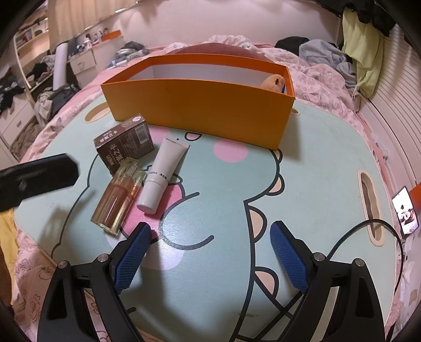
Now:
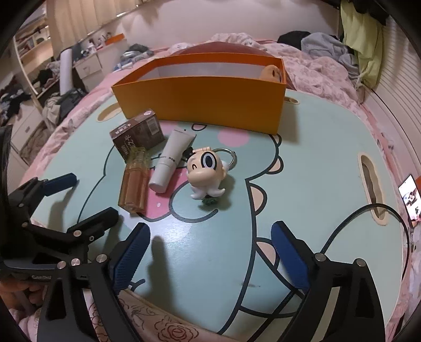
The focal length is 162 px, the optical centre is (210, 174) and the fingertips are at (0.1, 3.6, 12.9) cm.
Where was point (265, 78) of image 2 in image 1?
[268, 87]
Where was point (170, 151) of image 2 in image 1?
[161, 166]
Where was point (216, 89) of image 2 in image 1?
[215, 94]
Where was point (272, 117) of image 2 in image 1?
[276, 131]
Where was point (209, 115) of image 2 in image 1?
[205, 123]
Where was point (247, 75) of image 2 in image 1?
[247, 82]
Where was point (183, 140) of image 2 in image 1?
[176, 152]
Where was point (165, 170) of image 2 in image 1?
[155, 188]
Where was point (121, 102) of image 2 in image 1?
[111, 103]
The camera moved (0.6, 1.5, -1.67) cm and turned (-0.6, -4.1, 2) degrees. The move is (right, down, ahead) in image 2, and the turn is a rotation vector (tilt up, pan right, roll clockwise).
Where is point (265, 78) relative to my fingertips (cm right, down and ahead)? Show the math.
Match in image 1: (268, 87)
Lens distortion: too large to triangulate
Estimated depth ≈ 18.8 cm
Right of the camera ≈ 7.7 cm
Down from the camera ≈ -13.4 cm
Offset = (right, down, depth) − fingertips = (7.7, -13.4, 18.8) − (0.1, 3.6, 12.9) = (7.6, -17.0, 5.9) cm
Would the fingertips close on that exact spot? no
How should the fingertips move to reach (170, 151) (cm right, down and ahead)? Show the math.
Match in image 1: (161, 166)
Lens distortion: small
Without the rotation = (161, 166) rotated by (0.6, 4.1, -2) degrees = (173, 166)
Parallax in y = 166 − 151 = 15 px
Pixels from centre = 166 − 174 = -8 px
Depth = (focal length × move down − pixels from centre × move ahead) ÷ parallax = (162 × 1.5 − (-8) × (-1.67)) ÷ 15 = (243 − 13.36) ÷ 15 = 229.64 ÷ 15 = 15.3 cm
Right of the camera = (x − centre x) × depth ÷ focal length = (170 − 210) × 15.3 ÷ 162 = -3.8 cm
Down from the camera = (y − centre y) × depth ÷ focal length = (151 − 174) × 15.3 ÷ 162 = -2.2 cm
Offset = (right, down, depth) − fingertips = (-3.8, -2.2, 15.3) − (0.1, 3.6, 12.9) = (-3.9, -5.8, 2.4) cm
Would the fingertips close on that exact spot? no
